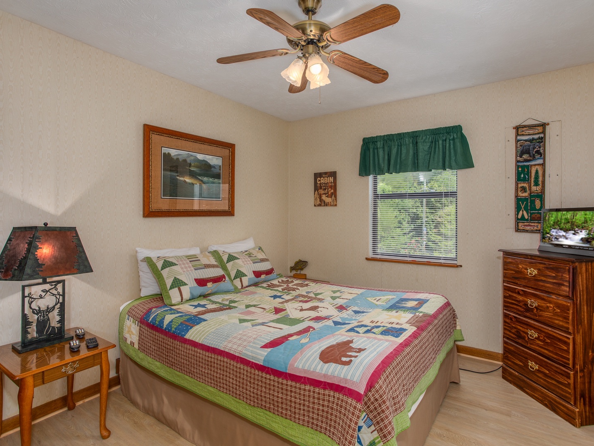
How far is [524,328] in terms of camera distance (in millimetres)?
2533

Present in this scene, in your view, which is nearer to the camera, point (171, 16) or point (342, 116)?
point (171, 16)

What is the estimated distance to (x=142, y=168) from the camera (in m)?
2.94

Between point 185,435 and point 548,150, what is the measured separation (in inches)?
141

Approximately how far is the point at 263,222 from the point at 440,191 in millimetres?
2066

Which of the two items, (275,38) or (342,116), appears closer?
(275,38)

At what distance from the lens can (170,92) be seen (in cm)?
312

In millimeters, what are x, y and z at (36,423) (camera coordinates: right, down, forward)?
(-1726, 1333, 2297)

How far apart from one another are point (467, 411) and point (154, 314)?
2316mm

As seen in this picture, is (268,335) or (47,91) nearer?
(268,335)

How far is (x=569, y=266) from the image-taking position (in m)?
2.20

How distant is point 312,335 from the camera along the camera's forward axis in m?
1.90

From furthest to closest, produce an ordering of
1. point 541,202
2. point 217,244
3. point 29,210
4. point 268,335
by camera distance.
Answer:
1. point 217,244
2. point 541,202
3. point 29,210
4. point 268,335

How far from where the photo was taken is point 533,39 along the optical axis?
2324mm

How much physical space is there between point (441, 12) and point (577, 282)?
77.6 inches

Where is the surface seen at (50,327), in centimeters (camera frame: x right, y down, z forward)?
(-158, 67, 221)

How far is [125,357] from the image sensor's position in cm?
262

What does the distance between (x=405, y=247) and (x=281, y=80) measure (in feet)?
7.08

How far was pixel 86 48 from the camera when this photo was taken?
8.47 feet

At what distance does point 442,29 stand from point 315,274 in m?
2.96

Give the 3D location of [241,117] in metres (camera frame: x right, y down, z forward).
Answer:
(-0.63, -1.19, 3.82)

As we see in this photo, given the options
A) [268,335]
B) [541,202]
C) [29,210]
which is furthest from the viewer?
[541,202]

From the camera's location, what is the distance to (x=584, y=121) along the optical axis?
2.69 metres
